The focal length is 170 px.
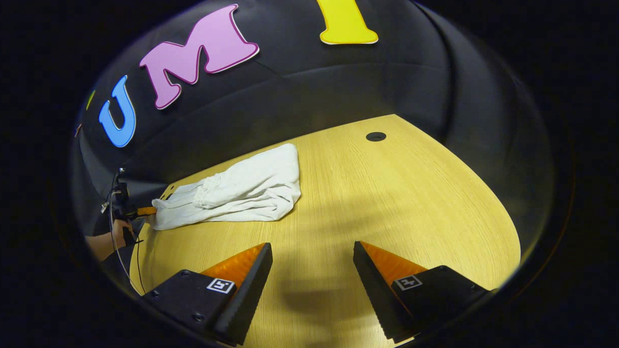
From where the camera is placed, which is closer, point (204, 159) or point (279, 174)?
point (279, 174)

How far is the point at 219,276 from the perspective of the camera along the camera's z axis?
0.250 ft

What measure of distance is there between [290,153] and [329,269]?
29.9cm

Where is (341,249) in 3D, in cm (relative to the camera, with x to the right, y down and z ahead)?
(4.1, 11.0, 18.4)

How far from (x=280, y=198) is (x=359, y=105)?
0.392m

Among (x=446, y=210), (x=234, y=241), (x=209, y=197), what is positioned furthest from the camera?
(x=209, y=197)

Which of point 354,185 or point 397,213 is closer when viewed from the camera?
point 397,213

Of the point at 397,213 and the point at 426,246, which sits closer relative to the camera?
the point at 426,246

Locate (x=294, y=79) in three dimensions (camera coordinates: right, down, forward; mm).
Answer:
(-41, -286, 362)

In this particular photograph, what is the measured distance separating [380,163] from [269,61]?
0.387m

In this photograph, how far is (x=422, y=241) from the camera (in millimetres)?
147

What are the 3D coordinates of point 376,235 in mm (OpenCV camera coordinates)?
(86, 90, 182)

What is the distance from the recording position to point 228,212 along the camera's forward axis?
298 mm

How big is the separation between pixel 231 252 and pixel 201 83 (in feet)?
1.556

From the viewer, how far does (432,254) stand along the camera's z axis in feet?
0.414

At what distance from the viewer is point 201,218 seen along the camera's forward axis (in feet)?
1.014

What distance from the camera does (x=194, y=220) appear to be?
0.313m

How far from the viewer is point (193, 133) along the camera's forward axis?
427 mm

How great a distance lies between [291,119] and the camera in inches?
18.45

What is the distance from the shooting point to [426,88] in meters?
0.355

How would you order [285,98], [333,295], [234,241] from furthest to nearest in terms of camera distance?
[285,98]
[234,241]
[333,295]

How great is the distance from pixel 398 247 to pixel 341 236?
7.9cm

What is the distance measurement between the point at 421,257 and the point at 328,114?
0.470 meters
